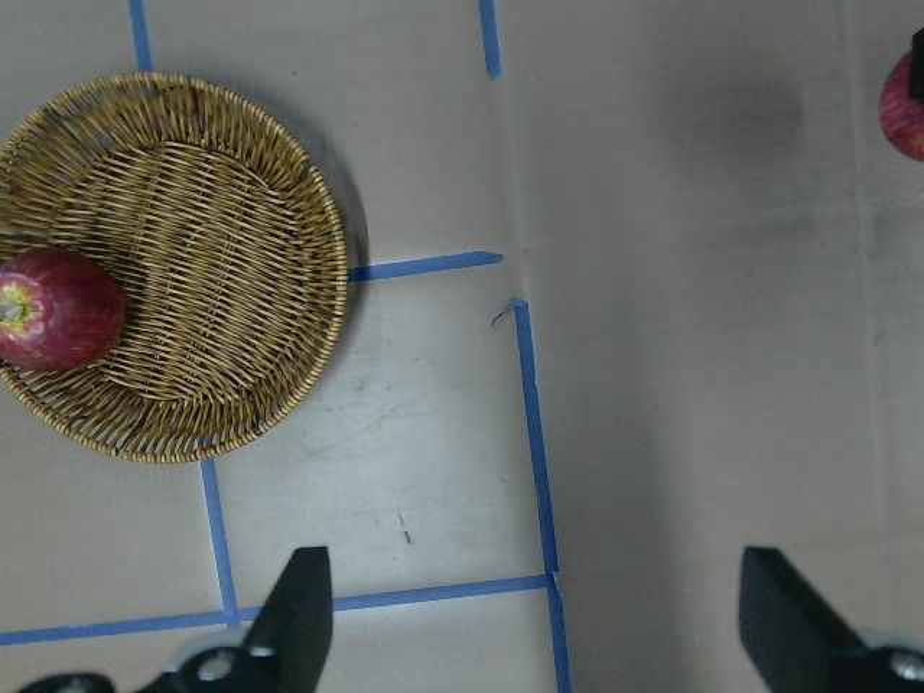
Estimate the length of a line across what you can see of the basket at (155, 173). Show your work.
True span ≈ 24.9 cm
Opposite edges: (173, 75), (173, 462)
Span in the image = 462 - 75 = 387 px
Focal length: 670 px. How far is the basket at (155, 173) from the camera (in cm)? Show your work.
Depth = focal length × true span / span in the image = 670 × 24.9 / 387 = 43.1 cm
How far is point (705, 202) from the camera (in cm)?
46.0
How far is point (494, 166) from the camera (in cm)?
46.0
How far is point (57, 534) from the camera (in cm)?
49.7
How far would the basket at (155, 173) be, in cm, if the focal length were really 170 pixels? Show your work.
Depth = focal length × true span / span in the image = 170 × 24.9 / 387 = 10.9 cm
